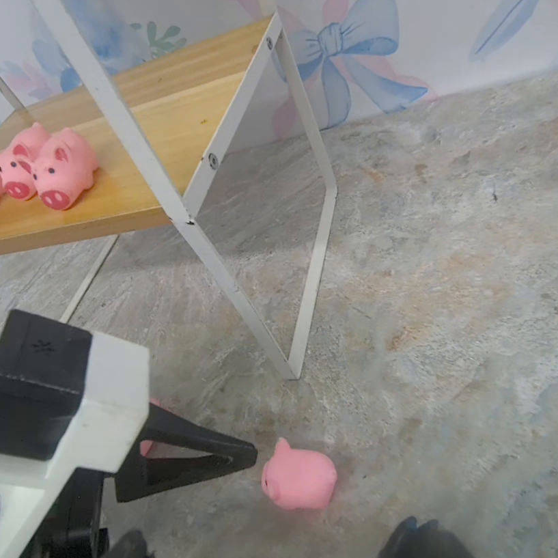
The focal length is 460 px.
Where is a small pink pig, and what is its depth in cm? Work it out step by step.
Pixel: (64, 167)
Endpoints: (39, 192), (88, 145)
Size in the image = √((88 - 39)² + (192 - 145)²) = 68 px
True size ≈ 3.8 cm
Distance from the camera = focal length · true size / size in the image = 460 · 3.8 / 68 = 25.7 cm
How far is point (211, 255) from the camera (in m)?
0.244
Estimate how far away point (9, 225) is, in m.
0.286
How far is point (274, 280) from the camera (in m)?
0.409
